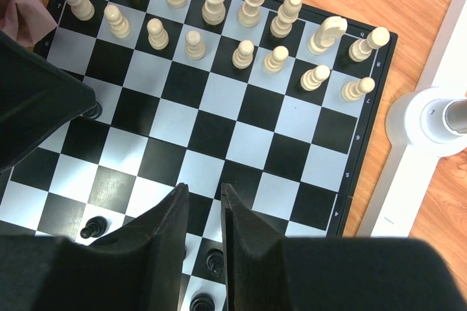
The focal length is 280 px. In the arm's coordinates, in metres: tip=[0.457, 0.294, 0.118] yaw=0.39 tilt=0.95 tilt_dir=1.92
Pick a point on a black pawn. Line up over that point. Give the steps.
Black pawn: pixel (95, 229)
Where the gripper would land: (203, 185)
Offset right in the image ≈ -0.082 m
Offset up in the image ≈ -0.032 m
Image right, in the arm's axes = (cos(yaw), sin(yaw)) = (cos(0.39), sin(0.39)) = (0.925, 0.380)
Image up, in the arm's axes = (-sin(yaw), cos(yaw)) = (-0.380, 0.925)
Move = offset right × image right + offset up × image up = -0.082 × (0.925, 0.380) + (-0.032) × (-0.380, 0.925) = (-0.064, -0.061) m
Goal = tip + move = (0.457, 0.294) + (-0.064, -0.061) = (0.393, 0.233) m
Length of the move = √((-0.064)² + (-0.061)²) = 0.088 m
Lined up to begin with (within 0.02 m)? 0.088 ≥ 0.02, so no
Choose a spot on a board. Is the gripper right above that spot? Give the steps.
Board: pixel (205, 124)
Where the gripper would land: (203, 185)
Offset right in the image ≈ 0.001 m
Offset up in the image ≈ 0.049 m
Image right, in the arm's axes = (cos(yaw), sin(yaw)) = (cos(0.39), sin(0.39)) = (0.925, 0.380)
Image up, in the arm's axes = (-sin(yaw), cos(yaw)) = (-0.380, 0.925)
Move = offset right × image right + offset up × image up = 0.001 × (0.925, 0.380) + 0.049 × (-0.380, 0.925) = (-0.018, 0.046) m
Goal = tip + move = (0.457, 0.294) + (-0.018, 0.046) = (0.439, 0.340) m
Length of the move = √((-0.018)² + 0.046²) = 0.049 m
Lined up (within 0.02 m)? 0.049 ≥ 0.02, so no
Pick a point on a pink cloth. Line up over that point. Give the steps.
Pink cloth: pixel (22, 17)
Where the gripper would land: (203, 185)
Offset right in the image ≈ -0.134 m
Offset up in the image ≈ 0.124 m
Image right, in the arm's axes = (cos(yaw), sin(yaw)) = (cos(0.39), sin(0.39)) = (0.925, 0.380)
Image up, in the arm's axes = (-sin(yaw), cos(yaw)) = (-0.380, 0.925)
Move = offset right × image right + offset up × image up = -0.134 × (0.925, 0.380) + 0.124 × (-0.380, 0.925) = (-0.171, 0.064) m
Goal = tip + move = (0.457, 0.294) + (-0.171, 0.064) = (0.286, 0.358) m
Length of the move = √((-0.171)² + 0.064²) = 0.183 m
Lined up to begin with (within 0.02 m)? 0.183 ≥ 0.02, so no
